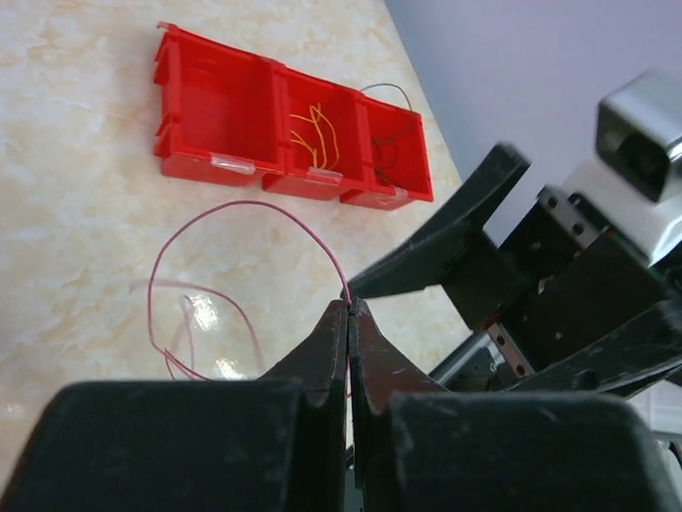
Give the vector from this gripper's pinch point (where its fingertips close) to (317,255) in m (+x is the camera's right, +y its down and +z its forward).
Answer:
(-0.040, -0.021, 0.402)

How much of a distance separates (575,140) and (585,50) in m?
0.14

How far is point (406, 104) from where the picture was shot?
2.447 feet

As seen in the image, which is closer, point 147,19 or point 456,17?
point 147,19

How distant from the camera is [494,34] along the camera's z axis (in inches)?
28.60

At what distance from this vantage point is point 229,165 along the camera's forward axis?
0.41m

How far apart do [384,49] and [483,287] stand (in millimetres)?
631

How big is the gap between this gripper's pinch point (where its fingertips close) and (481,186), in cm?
11.9

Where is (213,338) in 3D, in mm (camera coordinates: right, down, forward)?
(-142, 88, 445)

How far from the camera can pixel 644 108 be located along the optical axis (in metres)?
0.17

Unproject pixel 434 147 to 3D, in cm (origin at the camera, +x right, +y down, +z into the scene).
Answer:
(16.2, -20.1, 76.8)

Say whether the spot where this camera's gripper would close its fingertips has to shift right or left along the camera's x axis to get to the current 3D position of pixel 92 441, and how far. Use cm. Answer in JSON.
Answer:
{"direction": "left", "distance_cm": 2.0}

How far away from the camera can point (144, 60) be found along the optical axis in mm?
467

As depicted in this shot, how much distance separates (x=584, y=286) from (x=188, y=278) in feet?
1.23

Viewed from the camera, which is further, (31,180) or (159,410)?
(31,180)

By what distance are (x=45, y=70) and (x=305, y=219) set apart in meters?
0.31

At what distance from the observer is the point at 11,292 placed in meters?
0.35

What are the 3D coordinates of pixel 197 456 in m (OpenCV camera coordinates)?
(-0.011, 0.015, 0.031)

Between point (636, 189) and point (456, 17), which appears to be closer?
point (636, 189)

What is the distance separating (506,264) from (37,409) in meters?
0.39

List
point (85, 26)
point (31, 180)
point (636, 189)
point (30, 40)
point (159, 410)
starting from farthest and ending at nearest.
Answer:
point (85, 26)
point (30, 40)
point (31, 180)
point (636, 189)
point (159, 410)

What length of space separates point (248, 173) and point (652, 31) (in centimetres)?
60.1

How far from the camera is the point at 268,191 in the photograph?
0.52 meters

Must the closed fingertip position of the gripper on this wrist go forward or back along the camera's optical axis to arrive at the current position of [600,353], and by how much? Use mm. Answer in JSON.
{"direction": "forward", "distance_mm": 22}

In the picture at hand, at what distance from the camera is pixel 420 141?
61.6 centimetres

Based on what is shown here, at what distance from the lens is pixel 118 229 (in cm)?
41.2

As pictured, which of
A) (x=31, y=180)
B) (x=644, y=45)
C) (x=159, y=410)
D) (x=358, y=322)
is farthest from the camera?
(x=644, y=45)
